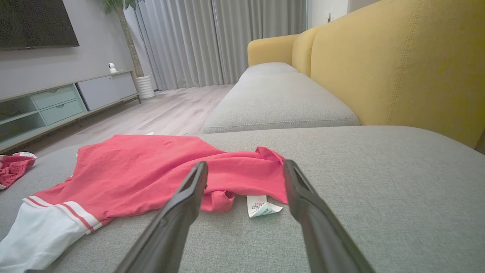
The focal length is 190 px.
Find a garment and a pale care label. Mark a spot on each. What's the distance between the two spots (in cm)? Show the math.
Garment: pixel (132, 170), depth ~ 31.2 cm
Pale care label: pixel (260, 207), depth ~ 22.2 cm
Offset across the image ~ 21.0 cm
Depth offset = 31.2 - 22.2 = 9.0 cm
Straight-line distance = sqrt(offset across the image**2 + depth offset**2) = sqrt(21.0**2 + 9.0**2) = 22.8 cm
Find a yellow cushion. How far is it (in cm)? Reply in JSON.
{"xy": [398, 53], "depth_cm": 46.3}
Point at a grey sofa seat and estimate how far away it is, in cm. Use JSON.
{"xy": [395, 175], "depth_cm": 25.6}
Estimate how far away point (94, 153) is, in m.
0.335
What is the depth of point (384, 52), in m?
0.505
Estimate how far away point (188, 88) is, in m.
3.750
